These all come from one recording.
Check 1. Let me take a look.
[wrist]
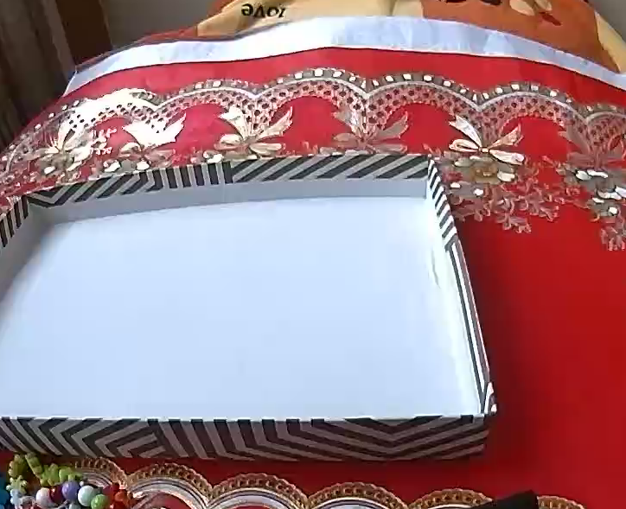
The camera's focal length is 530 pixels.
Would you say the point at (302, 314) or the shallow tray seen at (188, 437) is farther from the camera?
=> the point at (302, 314)
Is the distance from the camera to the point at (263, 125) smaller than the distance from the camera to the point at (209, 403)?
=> no
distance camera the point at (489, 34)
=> 52.5 centimeters
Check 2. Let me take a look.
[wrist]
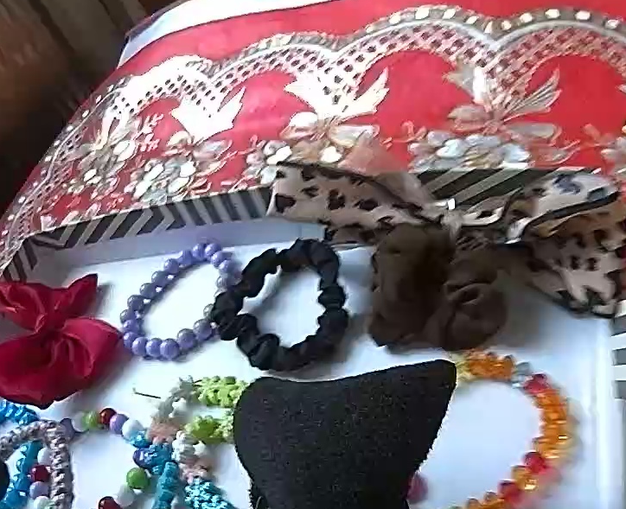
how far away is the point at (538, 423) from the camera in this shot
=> 16.4 centimeters
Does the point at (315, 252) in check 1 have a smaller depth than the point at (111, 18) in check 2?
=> yes
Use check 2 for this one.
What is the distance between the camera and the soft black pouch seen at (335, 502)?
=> 9.3 centimeters
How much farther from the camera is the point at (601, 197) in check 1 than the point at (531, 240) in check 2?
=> 21.1 centimeters
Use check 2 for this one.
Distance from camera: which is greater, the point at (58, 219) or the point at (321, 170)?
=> the point at (58, 219)
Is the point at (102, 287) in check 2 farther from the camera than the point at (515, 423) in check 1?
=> yes
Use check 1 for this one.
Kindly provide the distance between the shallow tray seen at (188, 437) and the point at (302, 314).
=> 11.2 centimeters
